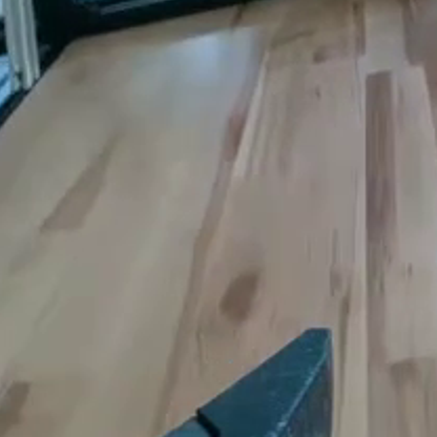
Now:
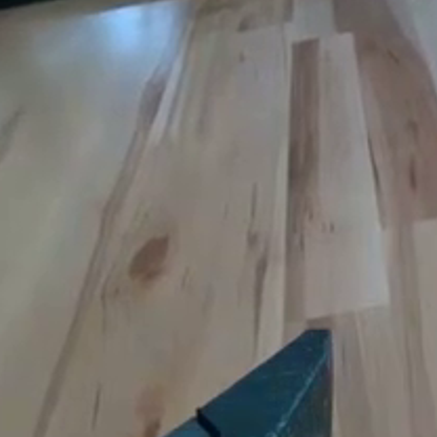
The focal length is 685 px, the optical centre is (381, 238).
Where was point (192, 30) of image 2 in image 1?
[268, 61]
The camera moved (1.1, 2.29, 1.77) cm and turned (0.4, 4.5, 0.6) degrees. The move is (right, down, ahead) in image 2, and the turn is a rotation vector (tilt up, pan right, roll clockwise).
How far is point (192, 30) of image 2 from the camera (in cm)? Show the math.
Same point in image 1: (268, 61)
Lens distortion: small
Corrected for the turn = (268, 61) rotated by (-0.4, -4.5, -0.6) degrees = (210, 65)
Shift in y = 65 - 30 = 35 px
Pixels from centre = 65 - 238 = -173 px
Depth = (focal length * move down - pixels from centre * move ahead) / shift = (685 * 2.29 - (-173) * 1.77) / 35 = (1568.65 - (-306.21)) / 35 = 1874.86 / 35 = 53.6 cm
